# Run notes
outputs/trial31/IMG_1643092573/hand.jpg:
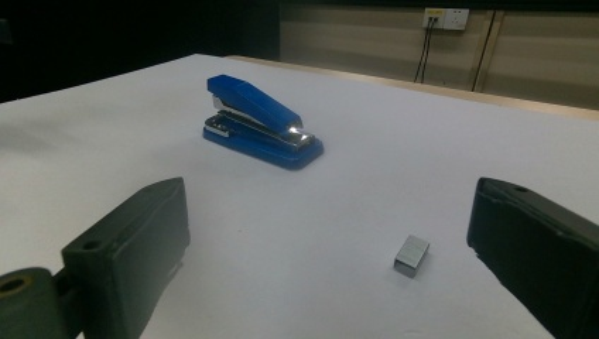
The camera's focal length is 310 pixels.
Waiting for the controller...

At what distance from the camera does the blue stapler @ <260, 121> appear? 28.9 centimetres.
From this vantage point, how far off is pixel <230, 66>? 59.4 centimetres.
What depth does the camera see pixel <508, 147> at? 29.4 centimetres.
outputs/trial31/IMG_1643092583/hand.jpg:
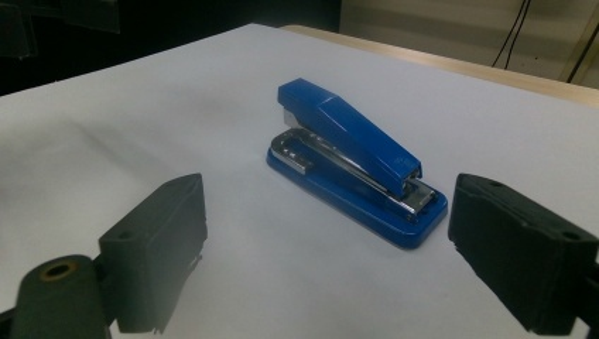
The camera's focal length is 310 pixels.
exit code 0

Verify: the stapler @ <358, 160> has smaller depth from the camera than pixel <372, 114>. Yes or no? Yes.
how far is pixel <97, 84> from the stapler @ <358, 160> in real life 38.0 centimetres.
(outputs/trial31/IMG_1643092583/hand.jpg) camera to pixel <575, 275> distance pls 6.2 centimetres.
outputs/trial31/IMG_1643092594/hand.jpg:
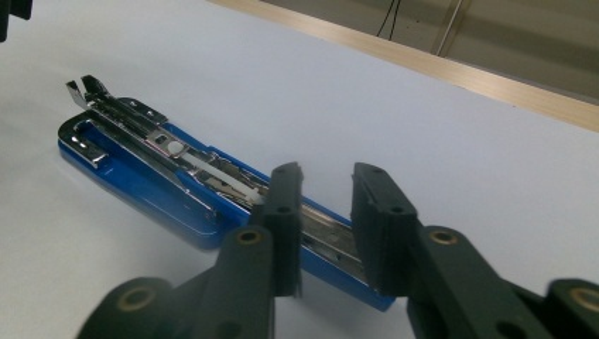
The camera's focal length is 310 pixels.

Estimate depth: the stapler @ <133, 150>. 16.9 centimetres.
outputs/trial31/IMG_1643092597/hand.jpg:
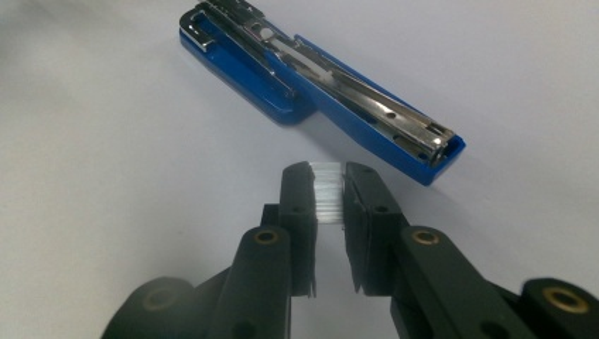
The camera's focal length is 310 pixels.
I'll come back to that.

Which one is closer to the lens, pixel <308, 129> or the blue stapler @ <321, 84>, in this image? The blue stapler @ <321, 84>.
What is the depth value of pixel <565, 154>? 16.1 centimetres.
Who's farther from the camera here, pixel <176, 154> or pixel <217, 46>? Pixel <217, 46>.
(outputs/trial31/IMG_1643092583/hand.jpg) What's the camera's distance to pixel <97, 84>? 39.9 centimetres.
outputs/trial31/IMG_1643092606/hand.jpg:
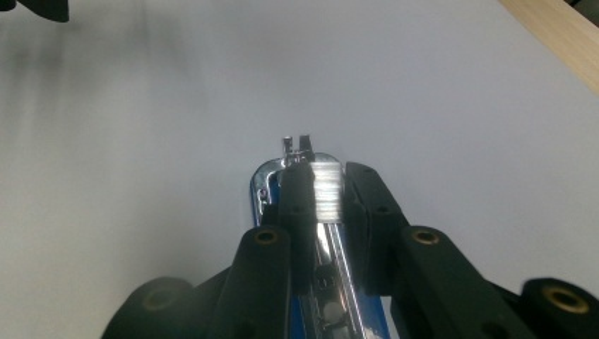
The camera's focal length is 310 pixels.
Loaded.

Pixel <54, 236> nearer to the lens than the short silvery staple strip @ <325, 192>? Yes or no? No.
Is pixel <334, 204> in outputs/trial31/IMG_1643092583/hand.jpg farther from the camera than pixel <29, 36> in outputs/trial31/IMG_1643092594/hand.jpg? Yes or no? No.
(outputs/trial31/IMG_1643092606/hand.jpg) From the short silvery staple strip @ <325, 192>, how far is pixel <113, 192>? 15.4 centimetres.
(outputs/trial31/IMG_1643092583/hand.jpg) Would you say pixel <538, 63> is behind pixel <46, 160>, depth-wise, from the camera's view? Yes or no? Yes.
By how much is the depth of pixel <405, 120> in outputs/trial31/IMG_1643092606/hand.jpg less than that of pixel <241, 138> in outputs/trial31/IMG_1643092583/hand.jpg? 6.1 centimetres.
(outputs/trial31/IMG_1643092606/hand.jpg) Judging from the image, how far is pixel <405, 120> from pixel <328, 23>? 12.7 centimetres.
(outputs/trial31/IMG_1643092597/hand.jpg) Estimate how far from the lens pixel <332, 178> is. 9.5 centimetres.
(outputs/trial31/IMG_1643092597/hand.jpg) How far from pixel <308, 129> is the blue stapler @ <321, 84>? 3.3 centimetres.
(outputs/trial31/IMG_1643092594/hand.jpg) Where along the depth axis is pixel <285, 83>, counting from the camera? 27.3 centimetres.
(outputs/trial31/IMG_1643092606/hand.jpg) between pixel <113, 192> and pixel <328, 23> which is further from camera Pixel <328, 23>.
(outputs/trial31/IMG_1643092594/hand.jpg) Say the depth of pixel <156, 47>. 29.9 centimetres.
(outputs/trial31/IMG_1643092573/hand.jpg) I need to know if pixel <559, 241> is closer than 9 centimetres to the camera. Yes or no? Yes.
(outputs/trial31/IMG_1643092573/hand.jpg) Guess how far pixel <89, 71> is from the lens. 84.7 centimetres.
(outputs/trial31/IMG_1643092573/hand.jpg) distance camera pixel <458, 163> 27.3 centimetres.
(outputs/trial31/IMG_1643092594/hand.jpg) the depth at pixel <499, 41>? 118.2 centimetres.
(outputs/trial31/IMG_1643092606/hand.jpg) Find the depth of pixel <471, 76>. 24.1 centimetres.
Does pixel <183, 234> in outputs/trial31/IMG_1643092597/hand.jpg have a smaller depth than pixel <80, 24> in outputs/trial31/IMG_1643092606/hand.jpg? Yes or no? Yes.
